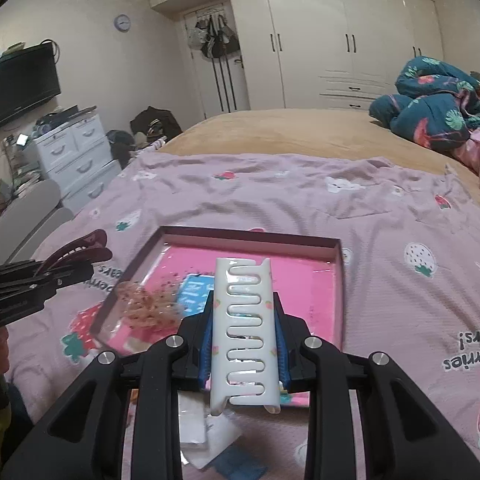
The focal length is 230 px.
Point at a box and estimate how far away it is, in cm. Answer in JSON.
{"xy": [338, 273], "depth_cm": 28.9}
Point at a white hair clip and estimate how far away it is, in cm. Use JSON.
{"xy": [243, 332], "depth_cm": 9.0}
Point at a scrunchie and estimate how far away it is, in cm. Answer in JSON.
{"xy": [146, 304], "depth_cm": 26.8}
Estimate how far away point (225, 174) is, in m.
0.567
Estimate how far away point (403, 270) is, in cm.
26.9
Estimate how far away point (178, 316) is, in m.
0.263
